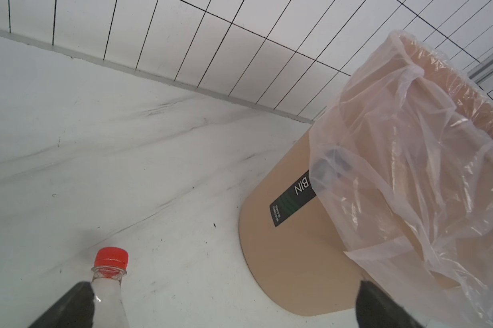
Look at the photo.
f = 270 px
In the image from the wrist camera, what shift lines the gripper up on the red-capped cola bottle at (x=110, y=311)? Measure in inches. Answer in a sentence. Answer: Before approaching the red-capped cola bottle at (x=110, y=311), the arm must first move 3.4 in left and 5.2 in down.
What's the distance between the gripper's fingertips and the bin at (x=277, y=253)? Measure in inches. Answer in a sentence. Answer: The distance separating the bin at (x=277, y=253) from the fingertips is 9.6 in.
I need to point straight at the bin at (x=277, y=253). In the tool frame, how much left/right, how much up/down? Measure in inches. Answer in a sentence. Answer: To line the gripper up with the bin at (x=277, y=253) in its own frame, it should move 3.0 in right and 6.5 in down.
